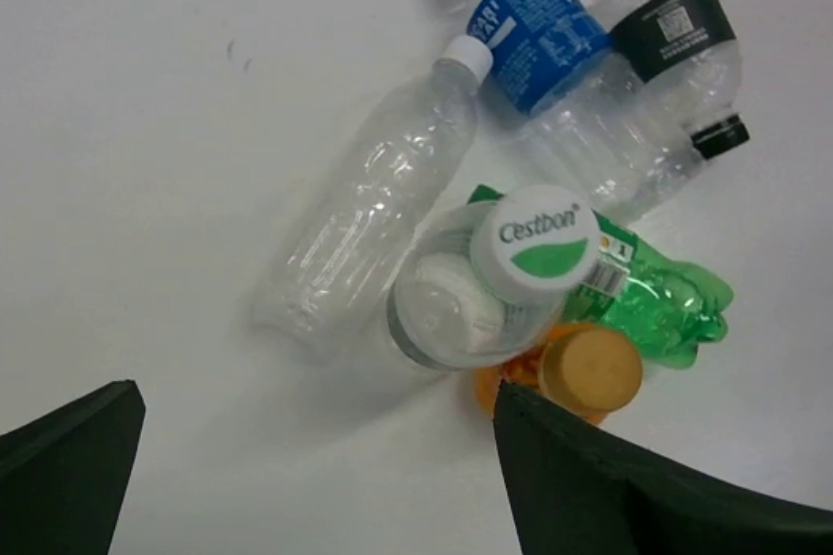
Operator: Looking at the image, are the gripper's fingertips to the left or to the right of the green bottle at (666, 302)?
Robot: left
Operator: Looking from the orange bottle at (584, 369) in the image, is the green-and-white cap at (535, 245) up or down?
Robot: up
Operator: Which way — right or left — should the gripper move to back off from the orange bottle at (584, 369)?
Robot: left
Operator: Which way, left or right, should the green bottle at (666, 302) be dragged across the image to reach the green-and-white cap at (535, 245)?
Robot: left
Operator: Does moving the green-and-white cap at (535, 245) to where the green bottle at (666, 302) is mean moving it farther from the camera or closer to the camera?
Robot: farther
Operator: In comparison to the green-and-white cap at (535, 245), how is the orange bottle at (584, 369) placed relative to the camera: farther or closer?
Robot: farther
